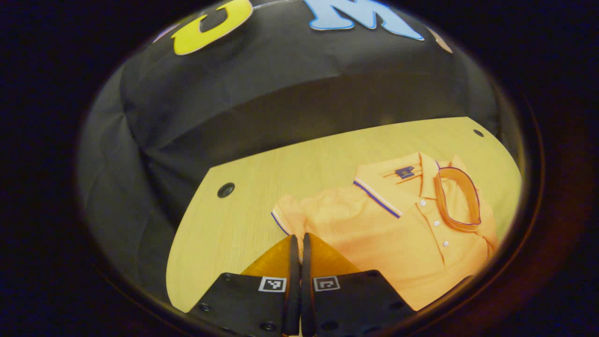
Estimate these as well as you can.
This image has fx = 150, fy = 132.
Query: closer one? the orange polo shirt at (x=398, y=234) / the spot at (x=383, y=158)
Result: orange polo shirt at (x=398, y=234)
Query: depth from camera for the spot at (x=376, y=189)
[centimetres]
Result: 20.6
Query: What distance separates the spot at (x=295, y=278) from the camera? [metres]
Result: 0.066
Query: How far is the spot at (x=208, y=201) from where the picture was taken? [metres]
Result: 0.325
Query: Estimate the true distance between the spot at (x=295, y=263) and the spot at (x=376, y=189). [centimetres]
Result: 17.7
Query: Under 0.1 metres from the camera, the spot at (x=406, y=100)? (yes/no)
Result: No
